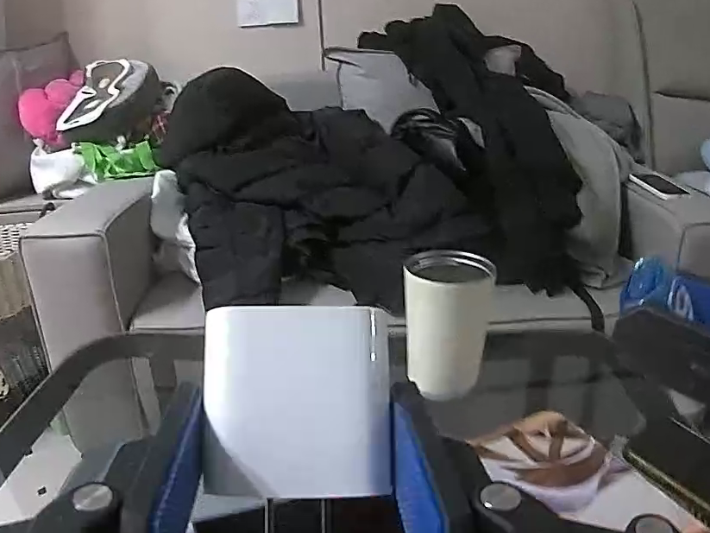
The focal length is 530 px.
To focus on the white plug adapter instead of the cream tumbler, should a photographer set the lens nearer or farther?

Nearer

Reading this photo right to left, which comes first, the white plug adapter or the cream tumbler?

The cream tumbler

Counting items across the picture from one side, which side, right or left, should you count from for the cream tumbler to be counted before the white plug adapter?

Right

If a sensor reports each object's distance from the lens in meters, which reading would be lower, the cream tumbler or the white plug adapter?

The white plug adapter

